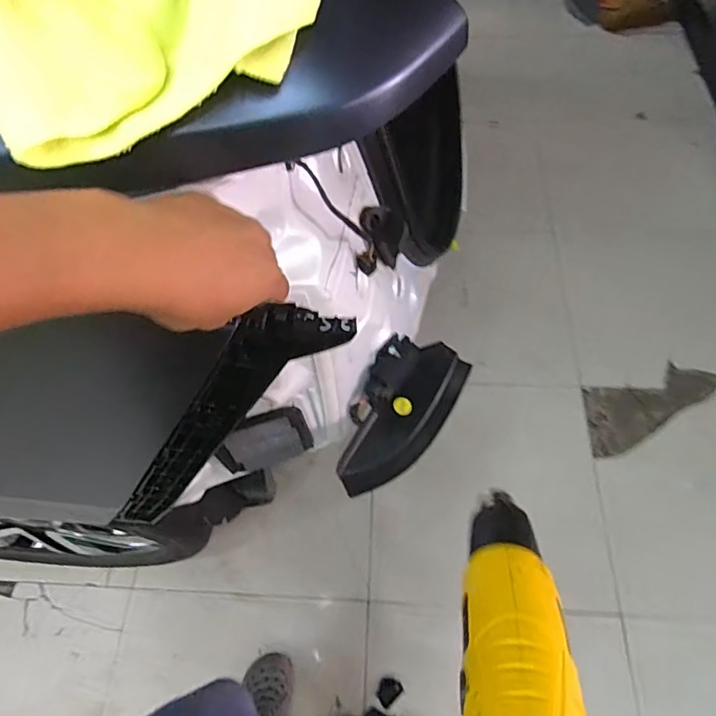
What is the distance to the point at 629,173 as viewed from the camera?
6.739ft

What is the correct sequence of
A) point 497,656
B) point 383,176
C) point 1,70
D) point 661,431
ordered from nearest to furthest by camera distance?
point 1,70 → point 497,656 → point 383,176 → point 661,431

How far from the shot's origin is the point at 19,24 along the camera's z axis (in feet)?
0.779

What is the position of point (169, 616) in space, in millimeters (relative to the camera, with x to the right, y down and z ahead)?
(-463, 635, 1229)

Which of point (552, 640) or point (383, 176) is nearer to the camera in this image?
point (552, 640)

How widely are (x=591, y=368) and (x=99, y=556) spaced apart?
1.411 metres

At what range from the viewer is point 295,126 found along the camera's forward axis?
30.8 cm

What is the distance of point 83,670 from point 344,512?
0.723m

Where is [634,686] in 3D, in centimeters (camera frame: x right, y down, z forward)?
(61.3, 72.8, 111.6)

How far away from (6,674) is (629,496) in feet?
5.213

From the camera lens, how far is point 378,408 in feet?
2.349

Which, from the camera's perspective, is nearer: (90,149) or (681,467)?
(90,149)

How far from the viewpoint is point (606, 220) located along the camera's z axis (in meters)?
1.925

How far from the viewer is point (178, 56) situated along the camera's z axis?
26.3cm

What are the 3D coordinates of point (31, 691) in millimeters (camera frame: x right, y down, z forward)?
(-775, 792, 1188)

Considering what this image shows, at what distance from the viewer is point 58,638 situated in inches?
48.53

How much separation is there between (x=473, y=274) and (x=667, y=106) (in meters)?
1.329

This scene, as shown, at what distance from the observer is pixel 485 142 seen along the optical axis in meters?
1.896

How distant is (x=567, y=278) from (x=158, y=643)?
1518 mm

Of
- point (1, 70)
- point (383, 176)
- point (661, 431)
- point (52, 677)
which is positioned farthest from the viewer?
point (661, 431)

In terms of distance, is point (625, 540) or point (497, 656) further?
point (625, 540)

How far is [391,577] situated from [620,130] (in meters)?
2.097

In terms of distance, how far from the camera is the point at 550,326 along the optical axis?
1.561 m
